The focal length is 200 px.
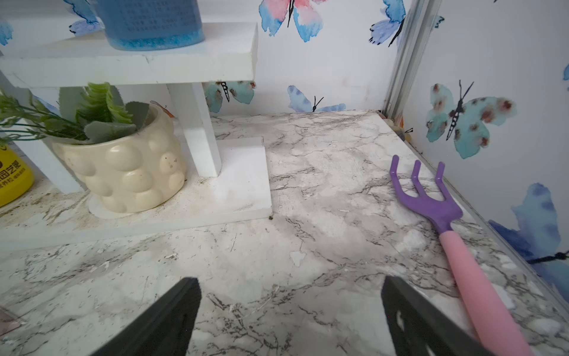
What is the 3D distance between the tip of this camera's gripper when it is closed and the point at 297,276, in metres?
0.097

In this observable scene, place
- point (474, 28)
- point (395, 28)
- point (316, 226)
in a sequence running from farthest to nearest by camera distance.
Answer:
point (395, 28)
point (474, 28)
point (316, 226)

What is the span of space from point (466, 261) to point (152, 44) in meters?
0.286

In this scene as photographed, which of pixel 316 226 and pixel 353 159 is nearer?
pixel 316 226

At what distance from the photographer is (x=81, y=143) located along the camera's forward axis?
15.9 centimetres

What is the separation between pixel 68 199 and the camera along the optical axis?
0.230 m

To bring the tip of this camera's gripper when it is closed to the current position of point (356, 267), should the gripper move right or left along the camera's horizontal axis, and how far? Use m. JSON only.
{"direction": "right", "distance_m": 0.067}

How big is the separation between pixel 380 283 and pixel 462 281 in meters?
0.065

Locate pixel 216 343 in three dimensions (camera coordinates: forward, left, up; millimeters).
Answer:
(149, 52, -116)

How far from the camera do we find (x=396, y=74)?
0.420m

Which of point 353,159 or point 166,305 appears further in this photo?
point 353,159

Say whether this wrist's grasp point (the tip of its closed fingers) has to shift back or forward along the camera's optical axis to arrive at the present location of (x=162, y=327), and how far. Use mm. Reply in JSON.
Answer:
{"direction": "back", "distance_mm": 26}

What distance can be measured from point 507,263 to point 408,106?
0.329m

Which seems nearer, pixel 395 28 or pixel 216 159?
pixel 216 159

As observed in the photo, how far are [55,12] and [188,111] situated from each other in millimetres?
375

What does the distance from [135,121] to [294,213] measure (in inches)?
7.22

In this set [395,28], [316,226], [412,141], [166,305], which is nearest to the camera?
[166,305]

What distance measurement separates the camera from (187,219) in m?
0.214

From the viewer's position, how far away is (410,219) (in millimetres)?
235

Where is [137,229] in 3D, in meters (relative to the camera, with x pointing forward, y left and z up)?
(0.210, 0.157, -0.052)

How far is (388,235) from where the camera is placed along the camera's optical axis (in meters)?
0.218

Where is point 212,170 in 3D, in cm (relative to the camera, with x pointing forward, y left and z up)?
(23.9, 8.8, 0.7)

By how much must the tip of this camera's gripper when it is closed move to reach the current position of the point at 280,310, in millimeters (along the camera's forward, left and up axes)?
(70, 5, -52)

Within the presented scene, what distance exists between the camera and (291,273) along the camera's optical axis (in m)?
0.186

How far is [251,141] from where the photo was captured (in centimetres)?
31.4

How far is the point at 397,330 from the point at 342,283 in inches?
3.96

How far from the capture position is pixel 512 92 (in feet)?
0.817
